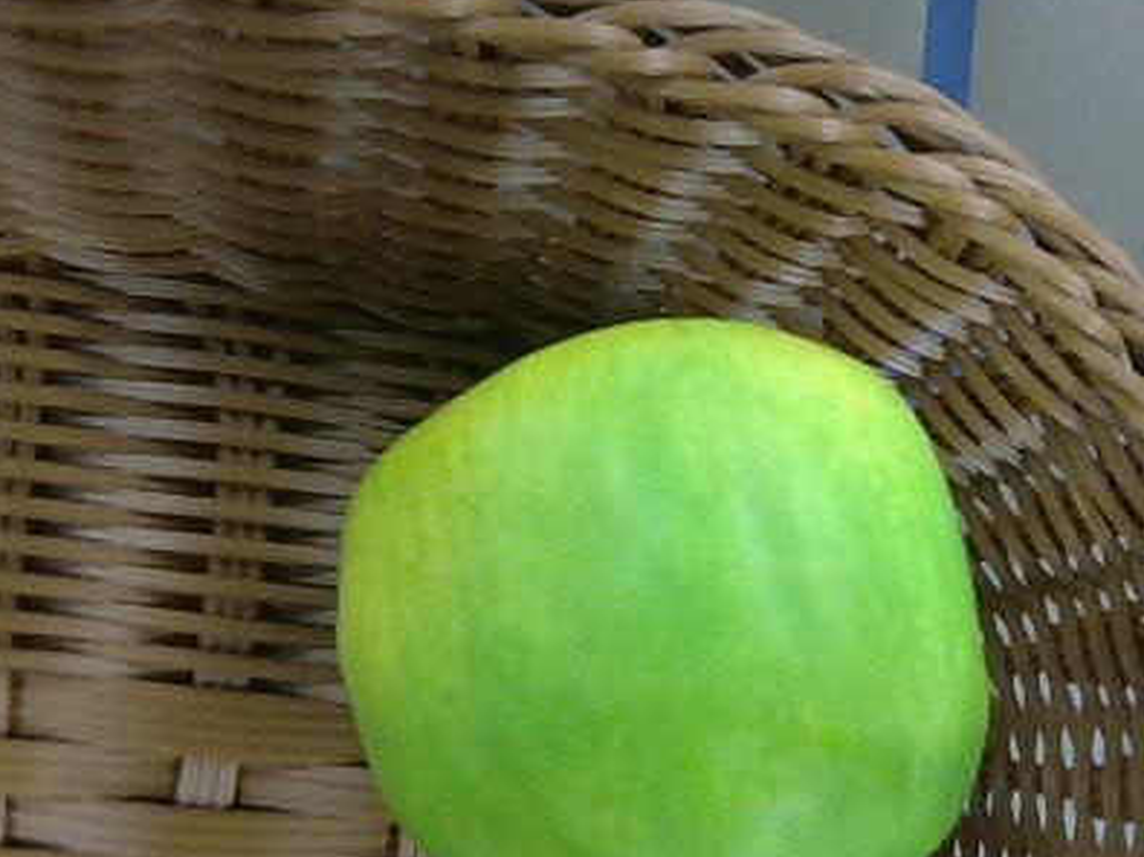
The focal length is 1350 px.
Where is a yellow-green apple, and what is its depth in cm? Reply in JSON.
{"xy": [658, 626], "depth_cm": 16.1}
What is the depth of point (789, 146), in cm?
18.9
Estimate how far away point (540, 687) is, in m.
0.161
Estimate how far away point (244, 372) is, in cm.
21.5
